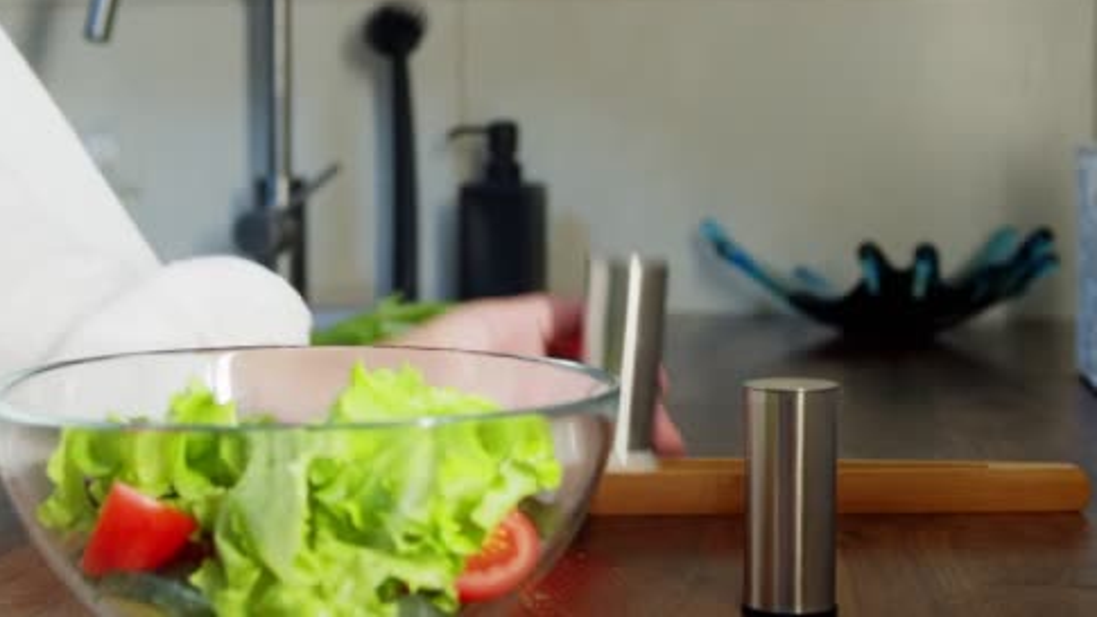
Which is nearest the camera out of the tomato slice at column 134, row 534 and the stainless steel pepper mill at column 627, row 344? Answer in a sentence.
Of the tomato slice at column 134, row 534 and the stainless steel pepper mill at column 627, row 344, the one in front from the camera's view is the tomato slice.
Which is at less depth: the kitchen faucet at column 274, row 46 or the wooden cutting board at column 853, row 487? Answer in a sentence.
Between the kitchen faucet at column 274, row 46 and the wooden cutting board at column 853, row 487, the one closer to the camera is the wooden cutting board.
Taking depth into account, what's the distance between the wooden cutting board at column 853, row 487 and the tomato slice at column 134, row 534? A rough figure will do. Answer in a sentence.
The distance of the wooden cutting board at column 853, row 487 from the tomato slice at column 134, row 534 is about 0.5 meters.
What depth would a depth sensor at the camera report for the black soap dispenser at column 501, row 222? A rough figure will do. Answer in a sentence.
The range from the camera to the black soap dispenser at column 501, row 222 is 2.7 meters.
